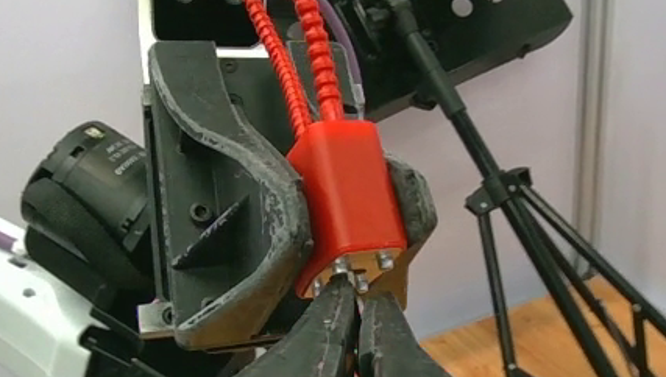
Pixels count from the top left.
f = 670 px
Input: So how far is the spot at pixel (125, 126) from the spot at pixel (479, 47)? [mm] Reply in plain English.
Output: The straight-line distance between the spot at pixel (125, 126) and the spot at pixel (479, 47) is 379 mm.
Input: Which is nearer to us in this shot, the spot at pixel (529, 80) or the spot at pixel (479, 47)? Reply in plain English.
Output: The spot at pixel (529, 80) and the spot at pixel (479, 47) differ in depth, and the closer of them is the spot at pixel (479, 47).
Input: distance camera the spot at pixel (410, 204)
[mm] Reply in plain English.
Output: Looking through the camera, the spot at pixel (410, 204) is about 139 mm away.
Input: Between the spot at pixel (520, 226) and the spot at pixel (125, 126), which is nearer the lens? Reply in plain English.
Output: Of the spot at pixel (125, 126) and the spot at pixel (520, 226), the shallower in depth is the spot at pixel (520, 226).
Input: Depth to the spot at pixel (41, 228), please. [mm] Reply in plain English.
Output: The depth of the spot at pixel (41, 228) is 293 mm.
